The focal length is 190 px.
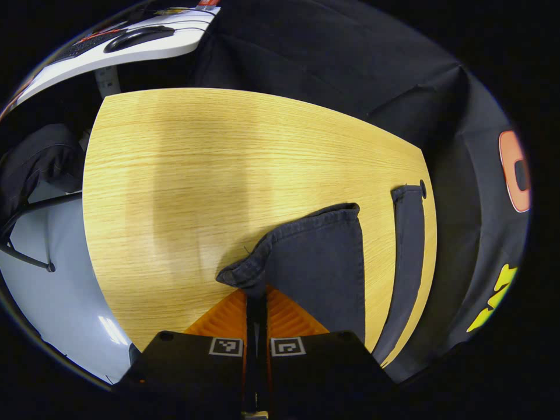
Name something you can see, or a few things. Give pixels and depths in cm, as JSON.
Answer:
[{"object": "hemmed cuff", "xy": [289, 251], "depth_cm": 16.9}]

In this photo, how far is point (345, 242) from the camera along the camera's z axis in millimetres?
205

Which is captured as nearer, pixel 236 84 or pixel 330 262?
pixel 330 262

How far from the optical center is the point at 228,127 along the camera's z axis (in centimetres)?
15.3

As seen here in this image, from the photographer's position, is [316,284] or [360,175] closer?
[316,284]

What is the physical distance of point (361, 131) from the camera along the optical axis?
269mm

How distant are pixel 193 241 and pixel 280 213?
0.266ft

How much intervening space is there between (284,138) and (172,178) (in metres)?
0.12

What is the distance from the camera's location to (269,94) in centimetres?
18.4

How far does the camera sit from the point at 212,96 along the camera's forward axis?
0.15 m

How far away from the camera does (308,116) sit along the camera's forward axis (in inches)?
8.19

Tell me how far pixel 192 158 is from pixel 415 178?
48.7 cm

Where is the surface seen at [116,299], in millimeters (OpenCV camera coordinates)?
(-124, 81, 86)

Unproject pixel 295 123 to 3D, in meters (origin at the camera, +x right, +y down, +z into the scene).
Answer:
(0.020, -0.113, 0.195)

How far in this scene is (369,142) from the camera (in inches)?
10.78

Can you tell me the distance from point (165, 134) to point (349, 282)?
0.864ft

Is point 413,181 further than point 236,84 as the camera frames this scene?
No

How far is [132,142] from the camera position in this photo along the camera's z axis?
0.351 feet
